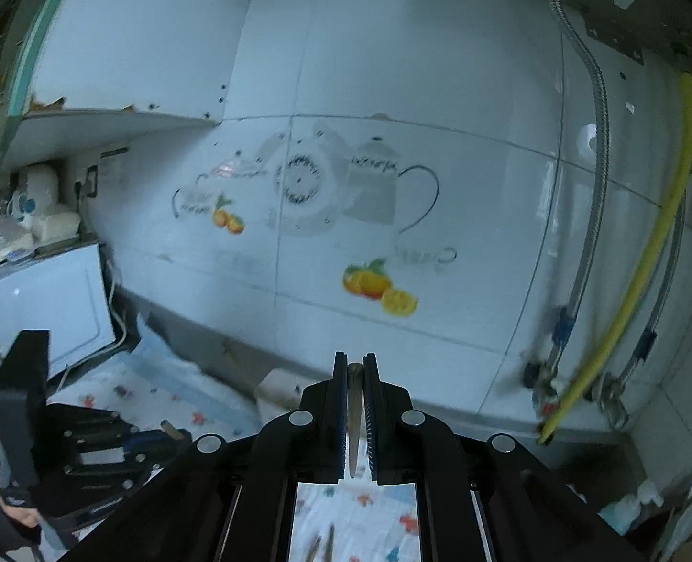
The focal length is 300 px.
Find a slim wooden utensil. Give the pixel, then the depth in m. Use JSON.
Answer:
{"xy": [355, 416], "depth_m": 0.109}

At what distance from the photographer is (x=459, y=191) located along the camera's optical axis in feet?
0.990

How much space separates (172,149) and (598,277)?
670 mm

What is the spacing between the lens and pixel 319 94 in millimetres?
317

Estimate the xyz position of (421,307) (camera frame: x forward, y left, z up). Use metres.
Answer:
(0.356, -0.093, -0.033)

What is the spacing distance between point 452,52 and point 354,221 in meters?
0.248

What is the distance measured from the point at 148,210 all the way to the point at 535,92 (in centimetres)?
65.3

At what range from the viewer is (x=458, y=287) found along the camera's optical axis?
33.3 cm

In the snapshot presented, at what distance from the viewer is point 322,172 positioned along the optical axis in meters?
0.347

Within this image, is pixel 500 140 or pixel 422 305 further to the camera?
pixel 422 305

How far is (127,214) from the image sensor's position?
19.81 inches

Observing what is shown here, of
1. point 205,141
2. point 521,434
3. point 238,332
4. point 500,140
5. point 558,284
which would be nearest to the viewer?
point 500,140

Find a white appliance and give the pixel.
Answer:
(51, 306)

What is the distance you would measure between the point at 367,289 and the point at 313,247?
8.8 cm

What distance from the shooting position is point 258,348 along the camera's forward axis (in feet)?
1.529

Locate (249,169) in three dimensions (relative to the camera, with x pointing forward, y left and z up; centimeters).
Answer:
(37.7, 13.6, 15.6)

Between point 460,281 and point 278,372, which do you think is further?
point 278,372

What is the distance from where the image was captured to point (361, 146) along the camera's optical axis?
32.2 cm

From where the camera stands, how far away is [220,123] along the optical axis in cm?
36.6
